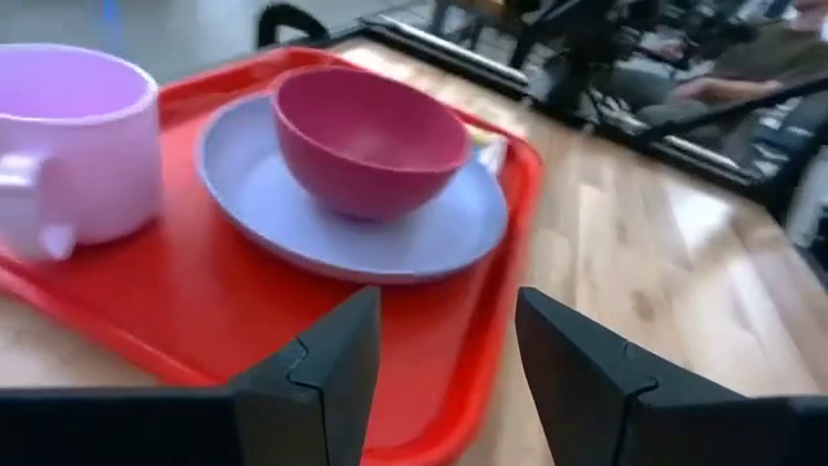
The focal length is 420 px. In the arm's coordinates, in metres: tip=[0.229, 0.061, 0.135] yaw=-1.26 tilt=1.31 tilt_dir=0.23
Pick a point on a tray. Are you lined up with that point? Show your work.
Tray: pixel (176, 295)
Where the gripper would land if lowered vertically: below the image
Offset right in the image ~ -0.123 m
Offset up in the image ~ 0.101 m
Image right, in the arm's axes = (cos(yaw), sin(yaw)) = (cos(-1.26), sin(-1.26)) = (0.306, -0.952)
Image up, in the arm's axes = (-sin(yaw), cos(yaw)) = (0.952, 0.306)
Move = offset right * image right + offset up * image up = -0.123 * (0.306, -0.952) + 0.101 * (0.952, 0.306) = (0.059, 0.148) m
Goal = tip + move = (0.229, 0.061) + (0.059, 0.148) = (0.288, 0.209) m
Length of the move = sqrt(0.059**2 + 0.148**2) = 0.159 m
Lined up (within 0.02 m)? 0.159 >= 0.02, so no
